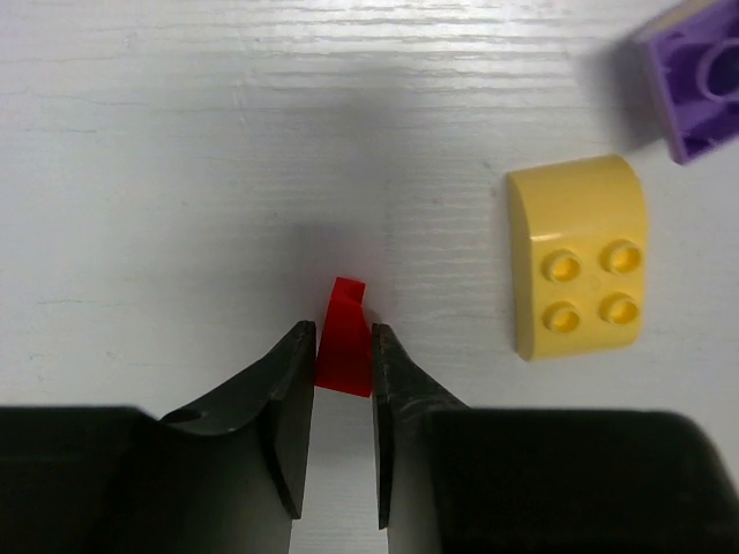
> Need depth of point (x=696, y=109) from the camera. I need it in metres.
0.108 metres
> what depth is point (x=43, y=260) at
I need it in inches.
5.8 inches
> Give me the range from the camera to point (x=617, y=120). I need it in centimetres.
12.8 centimetres
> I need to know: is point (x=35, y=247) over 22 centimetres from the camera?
no
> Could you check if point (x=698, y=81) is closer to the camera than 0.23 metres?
yes
